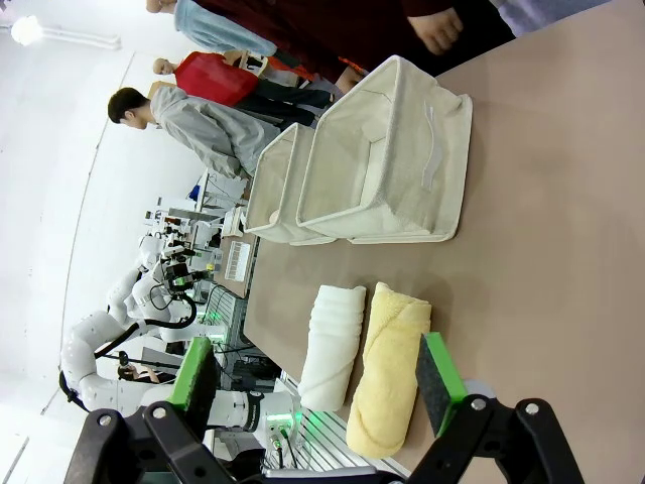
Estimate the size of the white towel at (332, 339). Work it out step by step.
True size: about 20.4 cm
Opposite edges: (321, 411), (341, 288)
Size in pixels = sqrt((341 - 321)^2 + (411 - 288)^2) = 125 px
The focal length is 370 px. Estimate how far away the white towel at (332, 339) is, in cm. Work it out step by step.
Distance = focal length * true size / size in pixels = 370 * 20.4 / 125 = 60.4 cm
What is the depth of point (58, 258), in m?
4.275
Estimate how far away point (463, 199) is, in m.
0.457
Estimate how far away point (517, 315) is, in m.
0.347
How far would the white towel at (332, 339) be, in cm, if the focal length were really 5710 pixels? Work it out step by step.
Distance = focal length * true size / size in pixels = 5710 * 20.4 / 125 = 931.9 cm
